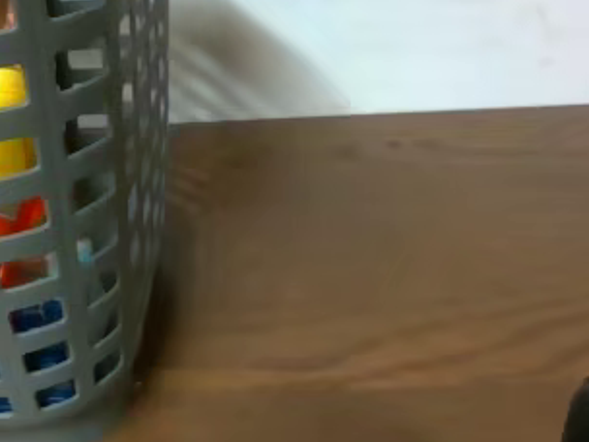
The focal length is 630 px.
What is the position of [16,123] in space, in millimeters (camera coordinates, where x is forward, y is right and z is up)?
(181, -84, 30)

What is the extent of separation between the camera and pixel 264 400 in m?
0.324

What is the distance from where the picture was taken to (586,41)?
616 millimetres

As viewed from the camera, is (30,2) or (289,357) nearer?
(30,2)

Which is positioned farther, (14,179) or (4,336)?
(4,336)

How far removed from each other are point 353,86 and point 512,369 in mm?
353

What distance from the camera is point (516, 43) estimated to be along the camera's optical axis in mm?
614

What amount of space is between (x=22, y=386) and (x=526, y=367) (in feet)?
0.827

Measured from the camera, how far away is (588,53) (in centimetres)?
62.3

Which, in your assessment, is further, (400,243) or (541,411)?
(400,243)

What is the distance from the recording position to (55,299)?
242 mm

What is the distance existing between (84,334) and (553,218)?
353mm

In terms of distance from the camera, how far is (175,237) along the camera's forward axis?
0.451 m

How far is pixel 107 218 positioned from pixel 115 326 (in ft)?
0.212

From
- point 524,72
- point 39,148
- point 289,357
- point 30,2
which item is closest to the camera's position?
point 30,2

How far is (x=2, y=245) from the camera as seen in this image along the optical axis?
0.203m

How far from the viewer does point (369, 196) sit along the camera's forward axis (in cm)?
49.9

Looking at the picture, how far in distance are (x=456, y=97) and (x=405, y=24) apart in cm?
9.3

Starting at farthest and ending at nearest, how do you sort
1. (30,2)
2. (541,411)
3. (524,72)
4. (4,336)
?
1. (524,72)
2. (541,411)
3. (4,336)
4. (30,2)

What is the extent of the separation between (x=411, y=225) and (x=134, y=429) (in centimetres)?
24.7

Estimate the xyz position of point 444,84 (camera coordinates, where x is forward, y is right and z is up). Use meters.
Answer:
(0.629, 0.144, 0.133)

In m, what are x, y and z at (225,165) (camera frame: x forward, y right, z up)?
(0.547, -0.061, 0.048)

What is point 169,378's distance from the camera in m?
0.334
